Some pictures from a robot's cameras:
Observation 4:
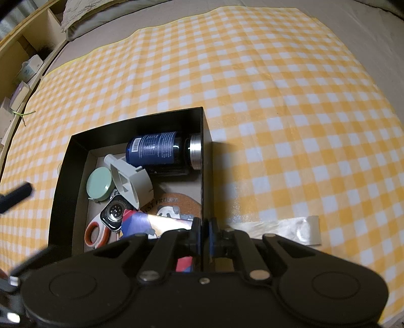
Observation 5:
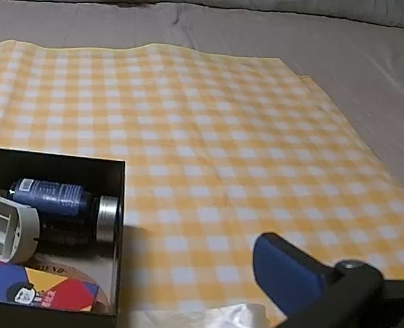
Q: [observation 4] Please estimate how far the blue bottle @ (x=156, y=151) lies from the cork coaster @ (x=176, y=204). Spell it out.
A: Sixty-five millimetres
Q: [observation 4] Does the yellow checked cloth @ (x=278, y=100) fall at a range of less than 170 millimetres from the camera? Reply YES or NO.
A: NO
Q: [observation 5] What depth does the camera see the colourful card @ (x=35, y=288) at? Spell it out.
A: Three hundred six millimetres
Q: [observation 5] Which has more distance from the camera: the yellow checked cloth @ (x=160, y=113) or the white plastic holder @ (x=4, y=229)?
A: The yellow checked cloth
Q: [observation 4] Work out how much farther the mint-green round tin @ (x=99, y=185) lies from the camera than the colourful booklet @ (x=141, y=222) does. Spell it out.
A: Forty-six millimetres
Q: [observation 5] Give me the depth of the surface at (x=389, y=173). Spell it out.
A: Five hundred eighty-six millimetres
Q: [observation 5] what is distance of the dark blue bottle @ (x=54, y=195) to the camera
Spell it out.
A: Three hundred sixty-six millimetres
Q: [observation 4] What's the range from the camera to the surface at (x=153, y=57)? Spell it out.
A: Three hundred sixty millimetres
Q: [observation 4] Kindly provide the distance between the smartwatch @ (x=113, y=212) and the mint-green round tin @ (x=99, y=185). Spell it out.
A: Fifty-one millimetres
